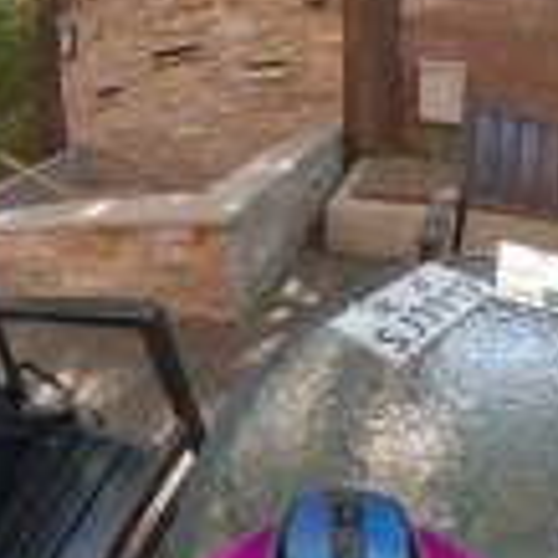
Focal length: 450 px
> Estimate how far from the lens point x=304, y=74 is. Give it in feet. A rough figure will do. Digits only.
10
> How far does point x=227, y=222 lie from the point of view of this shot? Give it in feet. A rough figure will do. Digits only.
5
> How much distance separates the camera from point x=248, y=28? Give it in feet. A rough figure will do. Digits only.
10
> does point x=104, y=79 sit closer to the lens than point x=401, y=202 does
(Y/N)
N.
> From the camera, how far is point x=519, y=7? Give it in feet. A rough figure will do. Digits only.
8
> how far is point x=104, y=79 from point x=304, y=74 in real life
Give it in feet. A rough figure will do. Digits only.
6
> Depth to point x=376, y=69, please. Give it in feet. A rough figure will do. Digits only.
9
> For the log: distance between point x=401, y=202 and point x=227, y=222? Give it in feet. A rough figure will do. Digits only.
3
